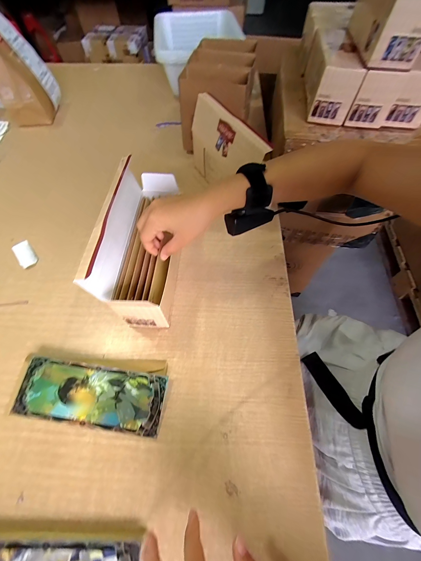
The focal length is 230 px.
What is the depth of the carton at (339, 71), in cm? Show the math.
Edges: (344, 28), (319, 124)
Actual size ≈ 21.4 cm
Size in the image = √((344 − 319)² + (124 − 28)²) = 99 px
Distance from the camera = focal length × actual size / size in the image = 230 × 21.4 / 99 = 49.7 cm
